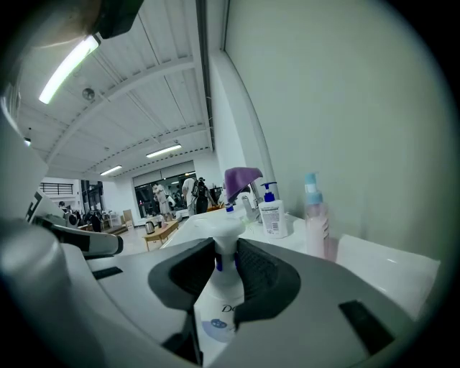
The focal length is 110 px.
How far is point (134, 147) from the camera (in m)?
2.52
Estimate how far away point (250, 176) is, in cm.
42.6
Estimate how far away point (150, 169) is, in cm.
348.4
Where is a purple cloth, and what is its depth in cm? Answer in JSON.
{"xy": [238, 178], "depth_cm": 44.8}
